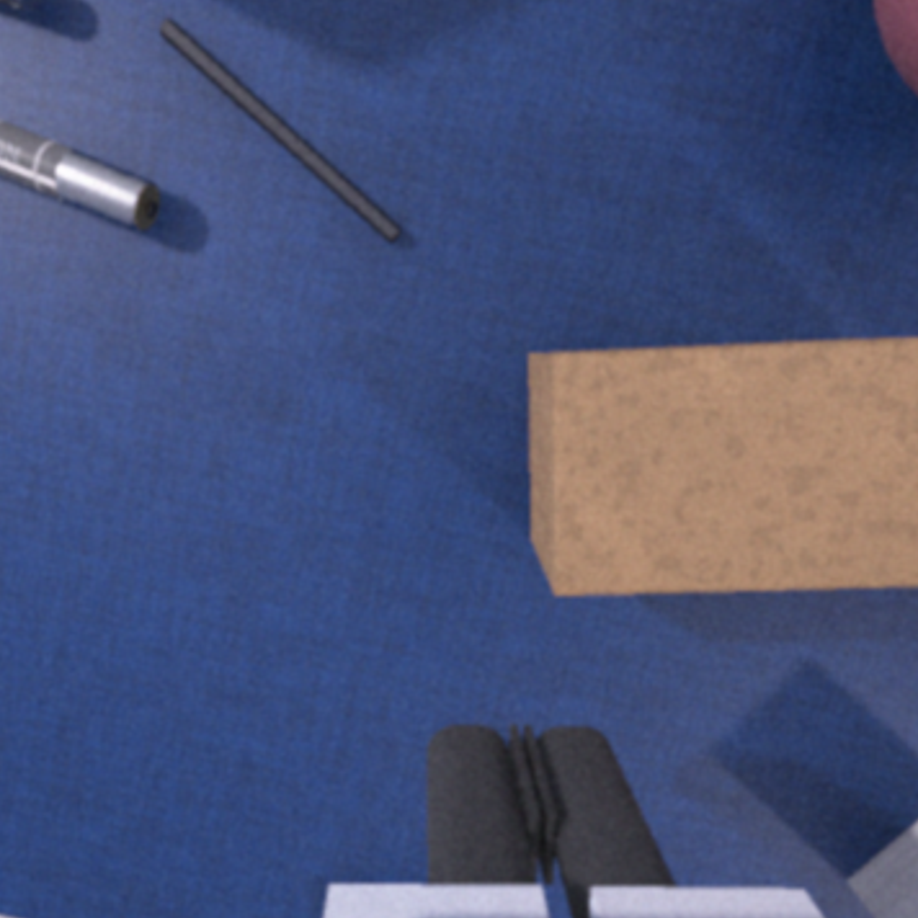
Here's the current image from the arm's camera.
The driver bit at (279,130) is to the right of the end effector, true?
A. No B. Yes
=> A
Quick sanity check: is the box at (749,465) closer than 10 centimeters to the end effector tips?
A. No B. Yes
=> B
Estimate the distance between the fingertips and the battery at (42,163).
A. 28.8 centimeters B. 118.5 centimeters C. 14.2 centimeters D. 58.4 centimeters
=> C
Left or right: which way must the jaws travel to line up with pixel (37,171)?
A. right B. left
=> B
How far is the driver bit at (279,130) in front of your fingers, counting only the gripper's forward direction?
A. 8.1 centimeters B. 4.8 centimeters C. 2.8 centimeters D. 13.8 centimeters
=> B
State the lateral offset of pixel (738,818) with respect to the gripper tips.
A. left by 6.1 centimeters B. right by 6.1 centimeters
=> B
